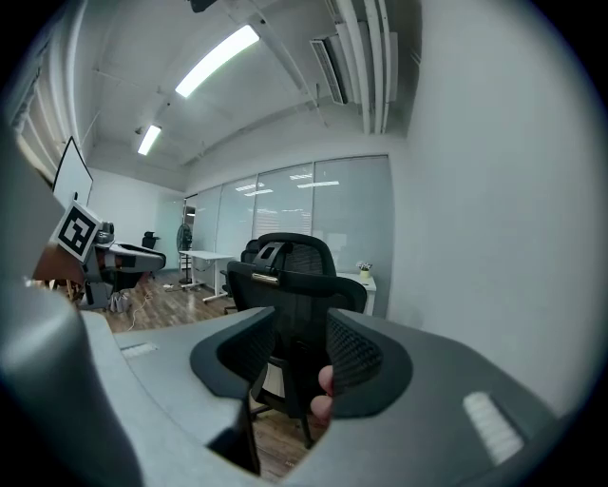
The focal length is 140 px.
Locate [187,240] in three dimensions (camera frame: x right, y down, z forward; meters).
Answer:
(-2.811, -0.010, 3.001)

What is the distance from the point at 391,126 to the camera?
1.53 m

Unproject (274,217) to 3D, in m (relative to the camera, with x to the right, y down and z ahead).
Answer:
(-0.447, -0.372, 2.264)

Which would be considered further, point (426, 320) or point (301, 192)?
point (301, 192)

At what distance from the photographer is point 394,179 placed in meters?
1.55

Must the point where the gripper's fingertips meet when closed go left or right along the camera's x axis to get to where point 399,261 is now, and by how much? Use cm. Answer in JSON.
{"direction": "right", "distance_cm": 115.5}

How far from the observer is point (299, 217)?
2079mm

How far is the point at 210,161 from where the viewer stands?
318.6cm

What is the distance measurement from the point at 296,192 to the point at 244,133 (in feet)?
7.09

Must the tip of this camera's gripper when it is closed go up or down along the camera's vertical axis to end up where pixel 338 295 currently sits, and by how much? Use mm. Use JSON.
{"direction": "down", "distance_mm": 94}

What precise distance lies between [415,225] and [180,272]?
18.762 ft

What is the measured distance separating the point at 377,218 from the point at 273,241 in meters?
1.55

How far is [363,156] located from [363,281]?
1616 mm

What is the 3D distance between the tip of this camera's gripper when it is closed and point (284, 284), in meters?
0.28

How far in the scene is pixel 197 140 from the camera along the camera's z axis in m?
2.52

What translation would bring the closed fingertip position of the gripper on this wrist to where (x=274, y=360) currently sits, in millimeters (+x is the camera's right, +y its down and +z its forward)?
(-90, 367, 306)

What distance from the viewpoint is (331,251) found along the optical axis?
1.88 meters

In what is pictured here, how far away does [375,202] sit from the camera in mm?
1664

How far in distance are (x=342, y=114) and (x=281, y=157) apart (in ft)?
4.04

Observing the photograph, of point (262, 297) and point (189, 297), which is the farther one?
point (189, 297)

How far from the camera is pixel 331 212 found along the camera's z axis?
1.90m

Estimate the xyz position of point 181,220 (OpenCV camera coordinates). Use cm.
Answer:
(-370.7, -63.0, 367.4)

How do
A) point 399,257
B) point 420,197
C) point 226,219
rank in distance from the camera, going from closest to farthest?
point 420,197 → point 399,257 → point 226,219

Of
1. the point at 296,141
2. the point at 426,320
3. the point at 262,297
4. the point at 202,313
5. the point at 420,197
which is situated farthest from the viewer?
the point at 296,141

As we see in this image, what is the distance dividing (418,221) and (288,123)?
2.65 meters

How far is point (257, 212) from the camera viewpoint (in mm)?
2406

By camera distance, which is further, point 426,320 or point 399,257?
point 399,257
